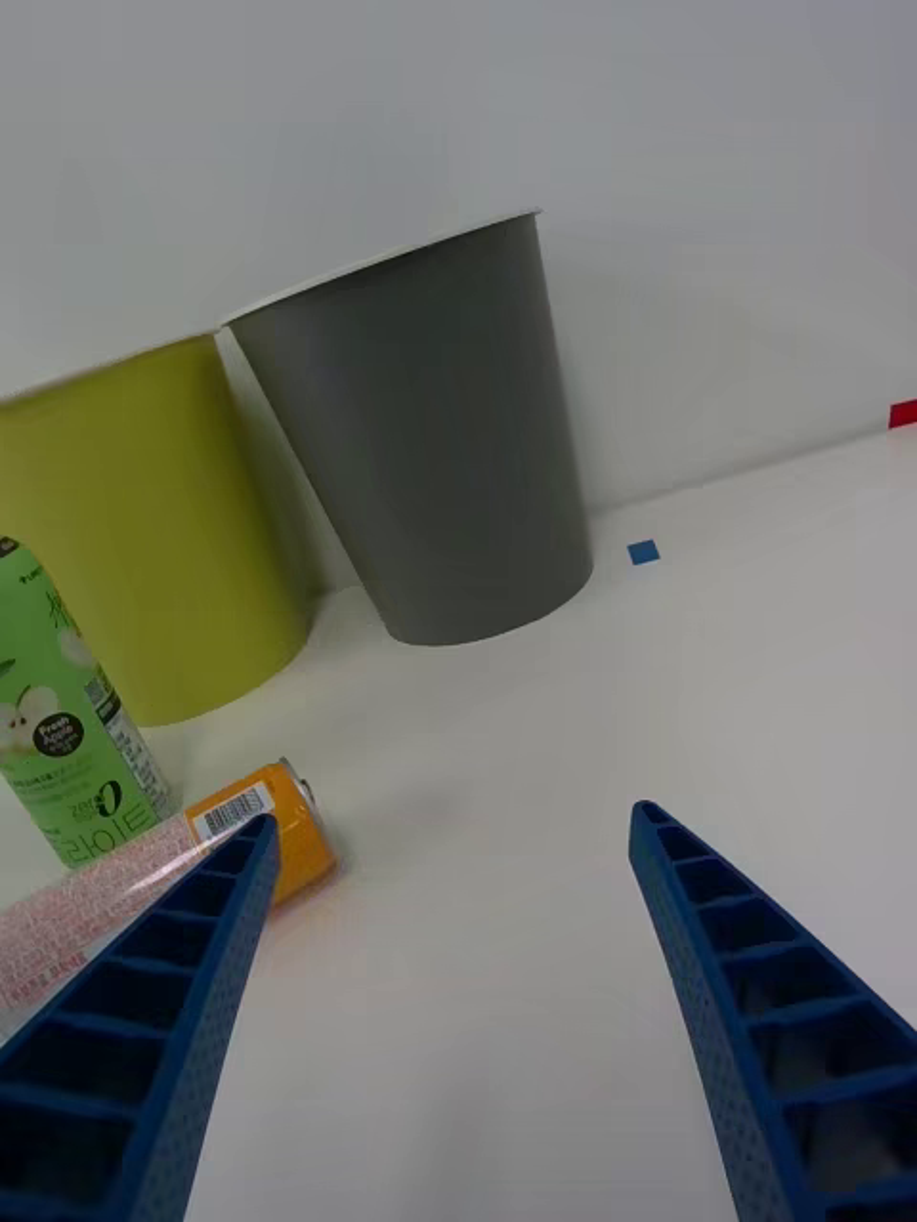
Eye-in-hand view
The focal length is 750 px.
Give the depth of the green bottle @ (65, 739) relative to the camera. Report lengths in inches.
13.9 inches
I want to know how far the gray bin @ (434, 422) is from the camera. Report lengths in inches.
16.4 inches
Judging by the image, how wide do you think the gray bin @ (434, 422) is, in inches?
6.4 inches
